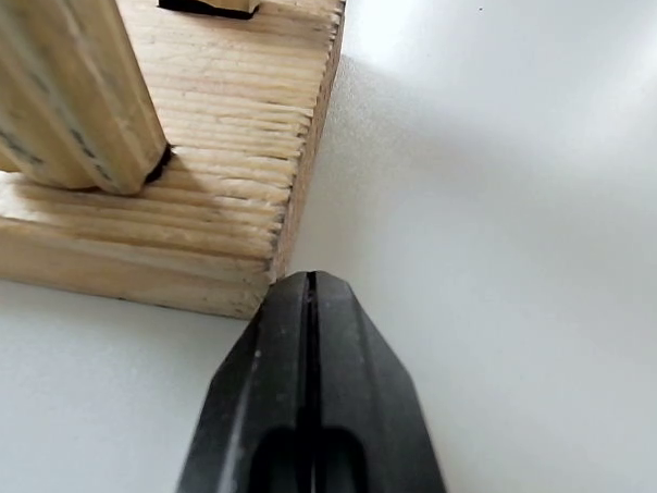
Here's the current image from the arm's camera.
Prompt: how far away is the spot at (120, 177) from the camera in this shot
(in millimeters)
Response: 81 mm.

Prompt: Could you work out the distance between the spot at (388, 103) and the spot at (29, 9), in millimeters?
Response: 135 mm.

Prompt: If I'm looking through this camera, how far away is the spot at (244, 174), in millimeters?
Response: 92 mm.

